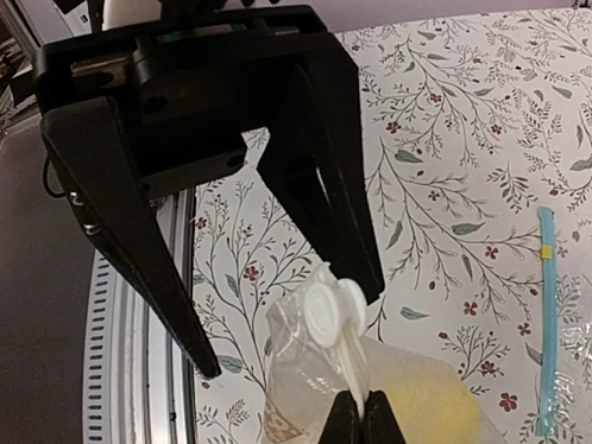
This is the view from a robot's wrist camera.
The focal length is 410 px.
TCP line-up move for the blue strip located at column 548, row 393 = Right by 7in and down by 8in
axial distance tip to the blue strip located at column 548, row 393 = 5in
